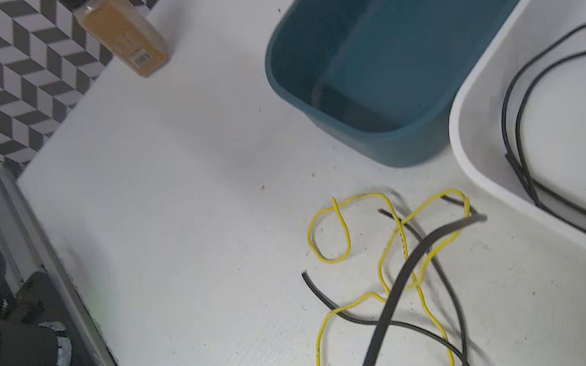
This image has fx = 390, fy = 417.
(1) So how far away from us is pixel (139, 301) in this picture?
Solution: 0.384 m
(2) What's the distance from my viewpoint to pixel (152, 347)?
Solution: 0.354 m
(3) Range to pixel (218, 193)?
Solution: 0.395 m
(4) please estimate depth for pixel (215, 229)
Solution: 0.379 m
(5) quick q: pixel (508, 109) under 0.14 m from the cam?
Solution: No
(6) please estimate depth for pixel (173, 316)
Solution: 0.359 m
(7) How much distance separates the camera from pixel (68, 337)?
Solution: 0.381 m
